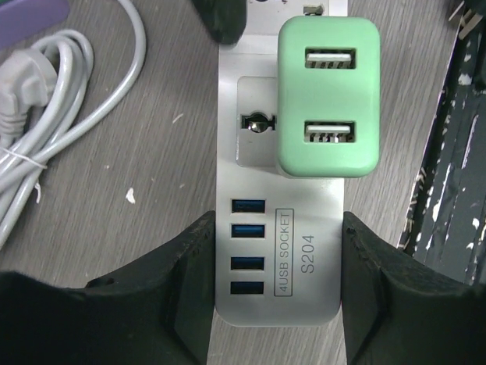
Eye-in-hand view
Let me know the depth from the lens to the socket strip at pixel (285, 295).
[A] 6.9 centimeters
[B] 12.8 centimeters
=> [B]
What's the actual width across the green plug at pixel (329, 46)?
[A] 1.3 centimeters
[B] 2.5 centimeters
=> [B]
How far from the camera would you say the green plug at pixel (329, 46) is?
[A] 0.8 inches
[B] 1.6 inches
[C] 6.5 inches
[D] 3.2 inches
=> [D]
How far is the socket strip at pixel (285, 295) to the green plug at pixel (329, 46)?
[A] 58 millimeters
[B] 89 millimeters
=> [B]
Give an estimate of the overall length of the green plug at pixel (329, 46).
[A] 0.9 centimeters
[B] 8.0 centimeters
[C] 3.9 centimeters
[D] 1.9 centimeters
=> [C]
